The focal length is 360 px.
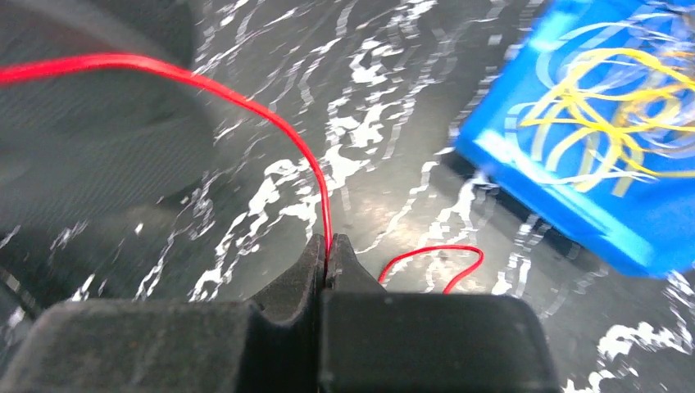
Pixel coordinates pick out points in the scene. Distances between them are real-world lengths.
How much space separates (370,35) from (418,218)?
16.5cm

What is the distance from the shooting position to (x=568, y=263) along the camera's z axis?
0.894 feet

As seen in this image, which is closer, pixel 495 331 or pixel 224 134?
pixel 495 331

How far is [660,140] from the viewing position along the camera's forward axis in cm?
25.8

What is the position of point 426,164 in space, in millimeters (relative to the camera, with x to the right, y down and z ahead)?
(64, -29, 289)

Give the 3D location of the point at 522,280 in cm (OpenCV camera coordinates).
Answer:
(13.4, 6.2, 27.1)

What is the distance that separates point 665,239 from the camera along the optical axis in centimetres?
21.5

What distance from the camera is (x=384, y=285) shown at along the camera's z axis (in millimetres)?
274

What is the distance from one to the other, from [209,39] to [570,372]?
0.399 metres

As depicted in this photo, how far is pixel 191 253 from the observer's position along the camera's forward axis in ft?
0.928

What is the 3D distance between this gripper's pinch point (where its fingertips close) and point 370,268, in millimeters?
134

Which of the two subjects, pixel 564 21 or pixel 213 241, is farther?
pixel 213 241

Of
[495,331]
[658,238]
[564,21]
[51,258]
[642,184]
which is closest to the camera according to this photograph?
[495,331]

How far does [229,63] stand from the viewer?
31.1 centimetres

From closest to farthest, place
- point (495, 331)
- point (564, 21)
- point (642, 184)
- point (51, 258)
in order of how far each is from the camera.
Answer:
point (495, 331), point (564, 21), point (642, 184), point (51, 258)

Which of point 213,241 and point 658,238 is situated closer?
point 658,238

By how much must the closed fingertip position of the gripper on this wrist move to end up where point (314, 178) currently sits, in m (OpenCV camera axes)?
(-0.020, -0.036, 0.141)

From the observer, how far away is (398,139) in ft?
0.964

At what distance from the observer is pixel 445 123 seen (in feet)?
0.968

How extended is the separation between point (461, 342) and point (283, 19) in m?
0.342

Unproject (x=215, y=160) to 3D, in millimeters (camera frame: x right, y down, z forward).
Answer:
(-111, -33, 295)

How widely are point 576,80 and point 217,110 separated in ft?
0.978

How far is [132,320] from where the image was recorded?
3.2 centimetres

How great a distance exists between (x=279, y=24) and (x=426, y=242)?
0.754 feet

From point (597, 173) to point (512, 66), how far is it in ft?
0.410

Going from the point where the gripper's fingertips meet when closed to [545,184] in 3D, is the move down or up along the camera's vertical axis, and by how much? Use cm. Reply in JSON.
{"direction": "up", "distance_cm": 2.8}

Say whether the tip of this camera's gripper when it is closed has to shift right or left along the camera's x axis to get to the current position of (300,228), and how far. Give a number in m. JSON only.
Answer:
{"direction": "left", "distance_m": 0.030}
